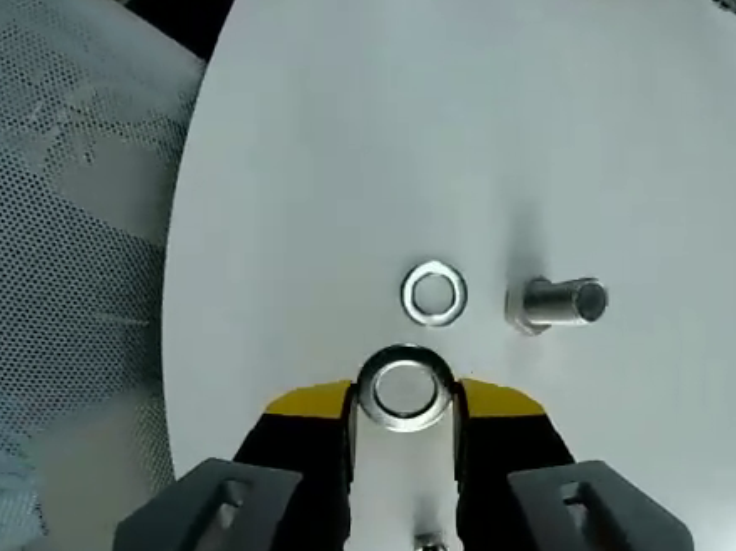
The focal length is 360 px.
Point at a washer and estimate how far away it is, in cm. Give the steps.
Pixel: (428, 268)
Edge pixels: (433, 260), (433, 325)
Size in the image = 325 - 260 = 65 px
Real size ≈ 3.6 cm
Distance = focal length × real size / size in the image = 360 × 3.6 / 65 = 19.9 cm
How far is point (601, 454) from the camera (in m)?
0.17
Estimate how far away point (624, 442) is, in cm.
16.6
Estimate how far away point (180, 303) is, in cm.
19.0
